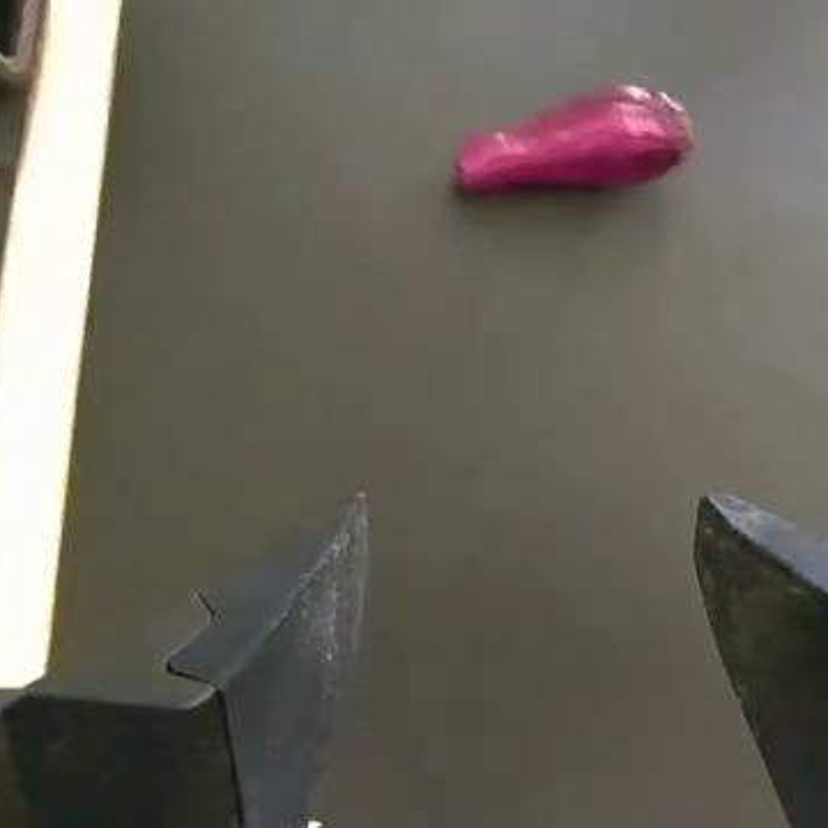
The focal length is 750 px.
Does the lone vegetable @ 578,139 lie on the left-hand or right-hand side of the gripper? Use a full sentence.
Horizontally, the lone vegetable @ 578,139 is offset from the gripper to the right.
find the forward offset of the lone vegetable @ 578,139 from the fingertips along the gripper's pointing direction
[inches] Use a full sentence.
Counting only the direction the gripper points, the lone vegetable @ 578,139 is ahead of the jaw tips by 4.2 in.
